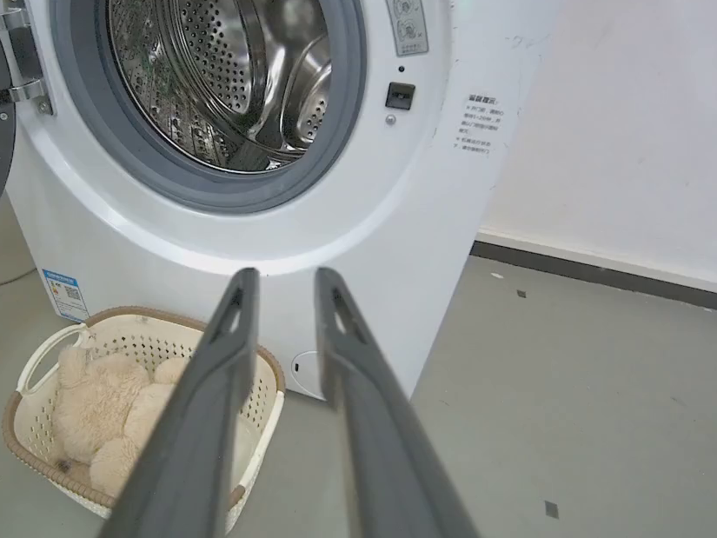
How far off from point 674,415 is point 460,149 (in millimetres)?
662

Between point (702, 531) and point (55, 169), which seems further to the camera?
point (702, 531)

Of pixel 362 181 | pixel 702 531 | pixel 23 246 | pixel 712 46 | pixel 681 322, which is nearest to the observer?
pixel 362 181

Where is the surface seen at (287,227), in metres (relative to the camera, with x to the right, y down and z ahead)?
(-0.082, -0.048, 0.484)

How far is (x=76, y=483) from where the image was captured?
0.377 m

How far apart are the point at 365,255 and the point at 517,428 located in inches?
16.56

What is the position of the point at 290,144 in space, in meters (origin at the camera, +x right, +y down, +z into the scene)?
(-0.129, -0.238, 0.803)

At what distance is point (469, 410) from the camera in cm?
71.4

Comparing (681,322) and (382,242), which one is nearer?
(382,242)

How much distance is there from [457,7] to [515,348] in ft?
2.126

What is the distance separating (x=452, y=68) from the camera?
13.55 inches

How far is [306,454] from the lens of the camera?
0.607 m

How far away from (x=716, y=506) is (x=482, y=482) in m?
0.322

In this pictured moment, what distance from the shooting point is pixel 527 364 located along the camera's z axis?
0.809m

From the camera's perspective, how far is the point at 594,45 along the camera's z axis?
0.735 meters

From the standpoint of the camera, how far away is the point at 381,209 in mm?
445

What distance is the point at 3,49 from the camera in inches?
14.72

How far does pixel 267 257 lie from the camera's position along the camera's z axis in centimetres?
51.2

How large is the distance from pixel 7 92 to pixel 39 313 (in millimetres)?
475

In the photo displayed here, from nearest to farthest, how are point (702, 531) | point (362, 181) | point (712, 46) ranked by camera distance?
point (362, 181), point (702, 531), point (712, 46)

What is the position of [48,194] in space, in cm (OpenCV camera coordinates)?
(-41.0, -9.9, 50.0)

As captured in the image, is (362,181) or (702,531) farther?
(702,531)
